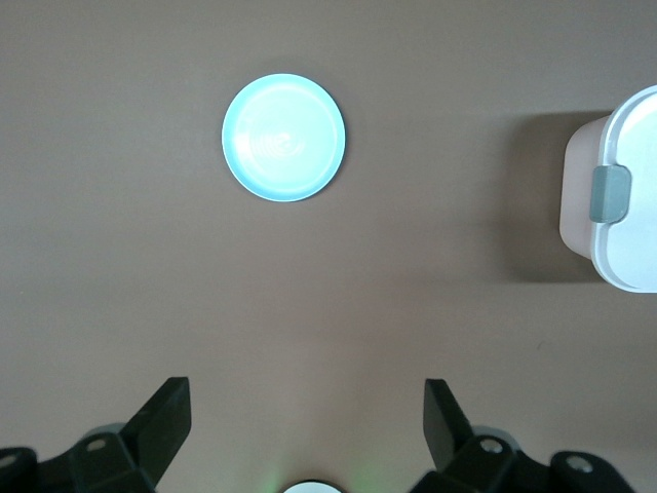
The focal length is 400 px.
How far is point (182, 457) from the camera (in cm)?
72.4
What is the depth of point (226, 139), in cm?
59.9
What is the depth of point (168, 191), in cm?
63.2
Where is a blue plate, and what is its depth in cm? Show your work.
Pixel: (283, 125)
Opposite edges: (283, 74), (283, 200)
Size in pixels = 200 − 74 = 126 px
Actual size ≈ 18.3 cm
Depth = focal length × actual size / size in pixels = 400 × 18.3 / 126 = 58.1 cm
